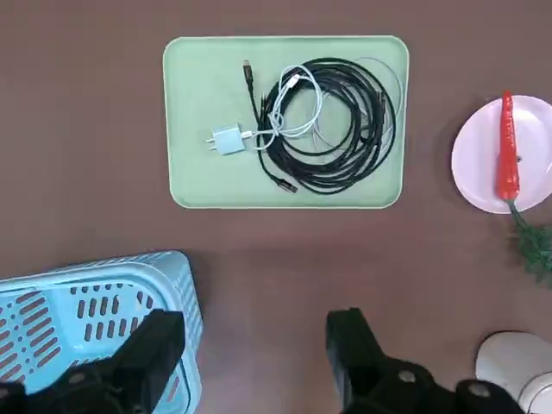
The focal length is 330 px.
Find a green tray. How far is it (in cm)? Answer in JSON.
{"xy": [198, 120], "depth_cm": 53.7}
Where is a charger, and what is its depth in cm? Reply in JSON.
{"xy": [228, 139], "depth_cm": 53.9}
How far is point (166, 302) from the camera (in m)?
0.403
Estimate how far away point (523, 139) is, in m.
0.525
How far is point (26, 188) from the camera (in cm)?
56.4
